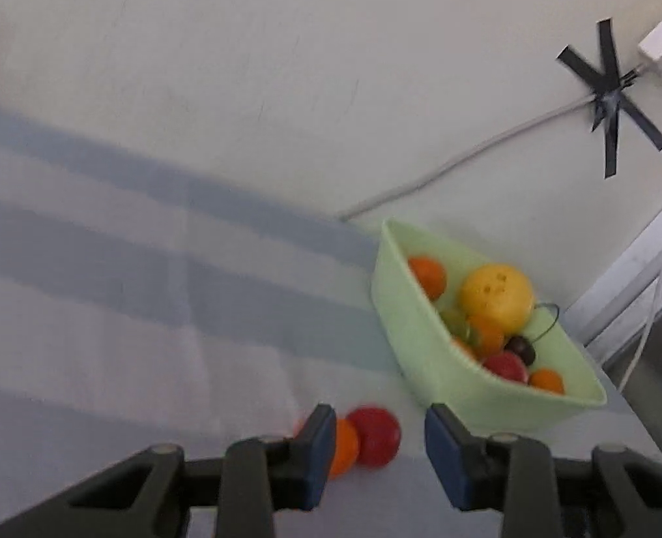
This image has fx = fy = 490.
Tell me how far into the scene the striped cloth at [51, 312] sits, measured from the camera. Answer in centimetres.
19.4
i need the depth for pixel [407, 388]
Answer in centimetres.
29.2
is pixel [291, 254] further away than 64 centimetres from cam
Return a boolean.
False
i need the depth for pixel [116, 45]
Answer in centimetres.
30.1
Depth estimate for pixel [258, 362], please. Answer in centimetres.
24.3
